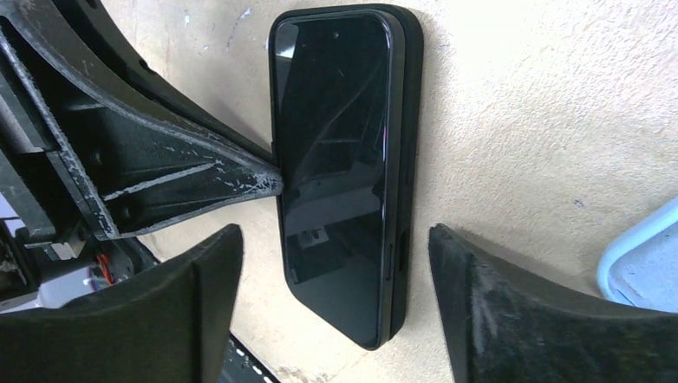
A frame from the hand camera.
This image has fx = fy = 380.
Of pixel x=415, y=164 and pixel x=322, y=294, which one is farther from the camera?
Pixel x=322, y=294 is further.
How far does pixel x=643, y=46 lie from the point of view of this shot? Give it in millimeters.
Roughly 103 millimetres from the viewpoint.
What is the distance between the camera and pixel x=643, y=35? Give it in millimeters.
The camera is 102 millimetres from pixel x=643, y=35.
How far is pixel x=425, y=25 from pixel x=322, y=294? Give it in millimeters.
Around 133 millimetres, point to point.
Can you tell how far pixel x=58, y=203 is from the camera? Give it in millimeters.
151 millimetres or so.
